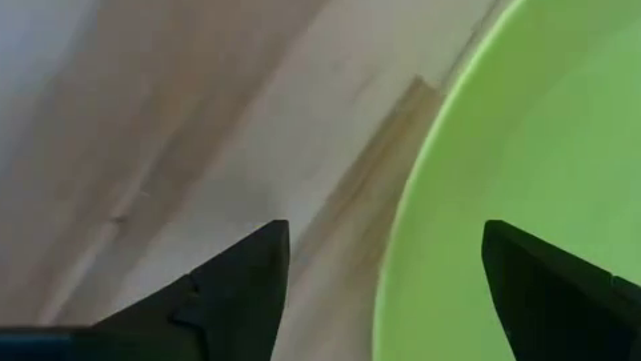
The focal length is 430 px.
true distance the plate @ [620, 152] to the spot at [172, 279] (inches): 5
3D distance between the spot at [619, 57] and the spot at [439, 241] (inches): 3
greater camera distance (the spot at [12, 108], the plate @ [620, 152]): plate @ [620, 152]
